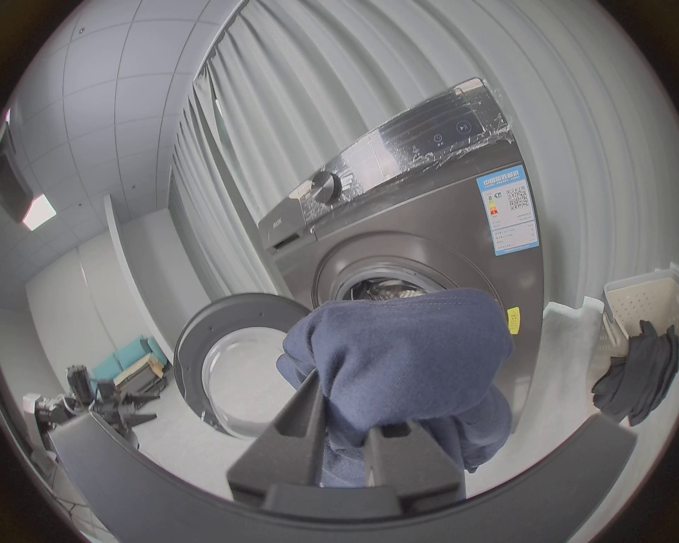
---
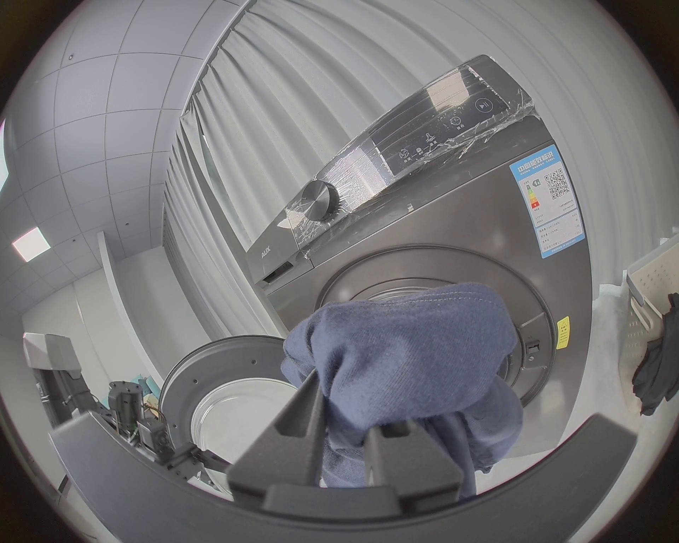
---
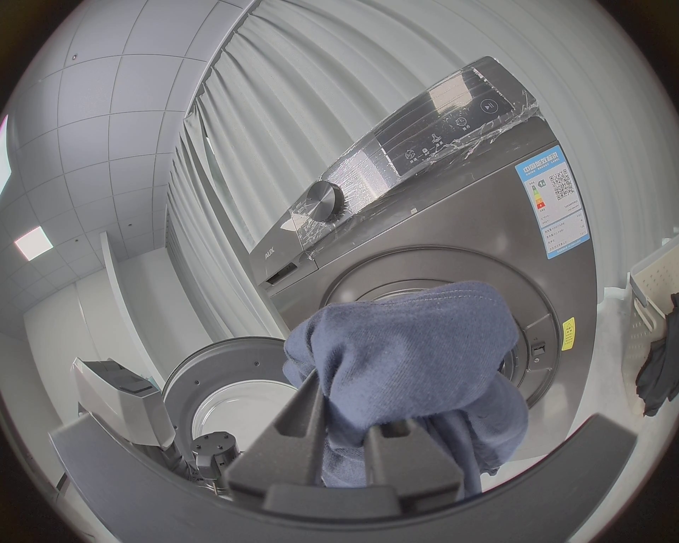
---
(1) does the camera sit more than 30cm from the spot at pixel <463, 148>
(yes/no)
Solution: No
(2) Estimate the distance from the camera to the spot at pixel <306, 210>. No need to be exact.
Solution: About 29cm
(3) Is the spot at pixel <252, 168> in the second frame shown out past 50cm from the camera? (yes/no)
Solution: Yes
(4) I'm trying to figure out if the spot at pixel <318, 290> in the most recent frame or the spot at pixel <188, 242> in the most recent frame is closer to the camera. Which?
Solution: The spot at pixel <318, 290> in the most recent frame
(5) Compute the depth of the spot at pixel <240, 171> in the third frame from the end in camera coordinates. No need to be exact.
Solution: About 121cm
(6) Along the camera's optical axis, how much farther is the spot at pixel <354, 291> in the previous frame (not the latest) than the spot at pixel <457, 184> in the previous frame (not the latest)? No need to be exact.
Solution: About 15cm
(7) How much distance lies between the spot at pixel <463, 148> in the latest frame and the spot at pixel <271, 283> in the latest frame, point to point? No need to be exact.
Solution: About 44cm
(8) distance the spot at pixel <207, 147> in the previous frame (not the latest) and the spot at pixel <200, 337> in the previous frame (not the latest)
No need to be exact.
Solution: About 374cm
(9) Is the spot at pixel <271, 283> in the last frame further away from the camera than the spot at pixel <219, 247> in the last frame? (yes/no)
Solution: No
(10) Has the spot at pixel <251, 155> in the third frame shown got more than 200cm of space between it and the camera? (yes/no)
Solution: No
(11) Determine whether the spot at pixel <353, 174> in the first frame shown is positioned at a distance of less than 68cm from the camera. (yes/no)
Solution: Yes
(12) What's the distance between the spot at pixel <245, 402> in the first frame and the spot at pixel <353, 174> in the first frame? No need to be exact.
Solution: About 60cm
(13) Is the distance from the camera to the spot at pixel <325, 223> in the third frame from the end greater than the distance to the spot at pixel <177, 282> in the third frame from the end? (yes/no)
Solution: No
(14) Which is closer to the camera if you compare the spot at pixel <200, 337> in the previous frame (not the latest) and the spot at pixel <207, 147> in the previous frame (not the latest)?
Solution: The spot at pixel <207, 147> in the previous frame (not the latest)
